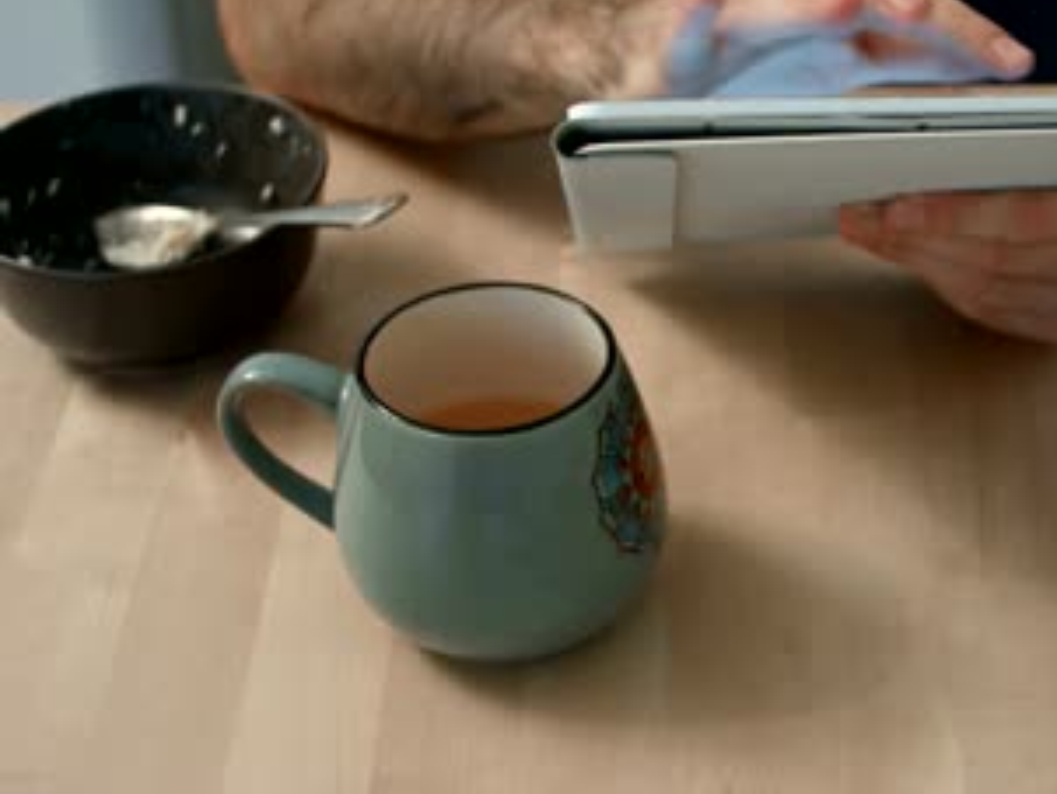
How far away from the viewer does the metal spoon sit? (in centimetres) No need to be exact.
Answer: roughly 110 centimeters
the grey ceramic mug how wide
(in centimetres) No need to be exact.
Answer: roughly 12 centimeters
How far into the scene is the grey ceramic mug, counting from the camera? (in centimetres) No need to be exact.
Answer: roughly 88 centimeters
